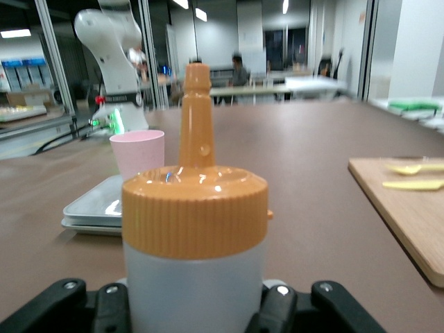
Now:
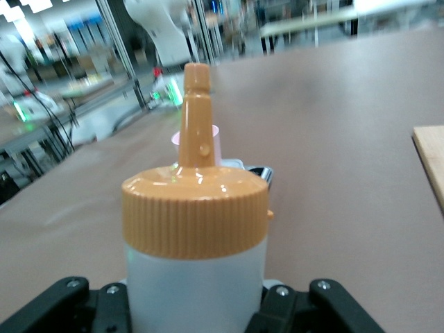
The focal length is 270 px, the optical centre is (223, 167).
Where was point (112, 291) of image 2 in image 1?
on the gripper
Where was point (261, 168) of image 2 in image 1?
hidden
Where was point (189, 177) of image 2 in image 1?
moved
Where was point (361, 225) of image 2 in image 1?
[312, 236]
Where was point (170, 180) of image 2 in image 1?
moved
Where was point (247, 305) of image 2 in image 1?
on the gripper
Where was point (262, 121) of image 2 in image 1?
hidden
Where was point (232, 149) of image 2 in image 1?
hidden
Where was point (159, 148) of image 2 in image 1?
[91, 169]
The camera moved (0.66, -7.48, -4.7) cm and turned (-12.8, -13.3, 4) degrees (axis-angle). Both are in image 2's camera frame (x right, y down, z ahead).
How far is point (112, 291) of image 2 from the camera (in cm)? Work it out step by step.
Match in image 1: it moves with the camera, so can't triangulate
Depth ≈ 10.7 cm
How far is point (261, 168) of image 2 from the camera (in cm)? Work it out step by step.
Match in image 1: hidden, so can't triangulate
Depth ≈ 49.4 cm
